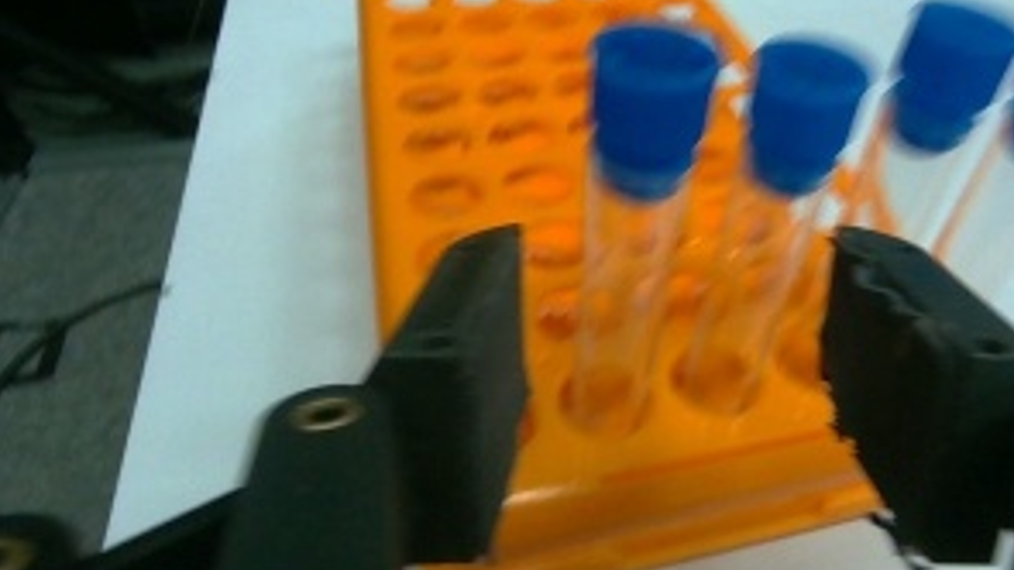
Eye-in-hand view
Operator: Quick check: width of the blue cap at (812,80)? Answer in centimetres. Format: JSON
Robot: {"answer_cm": 1.4}
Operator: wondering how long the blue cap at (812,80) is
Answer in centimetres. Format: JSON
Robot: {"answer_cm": 2.1}
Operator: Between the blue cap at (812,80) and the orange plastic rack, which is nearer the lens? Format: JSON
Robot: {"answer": "blue cap"}
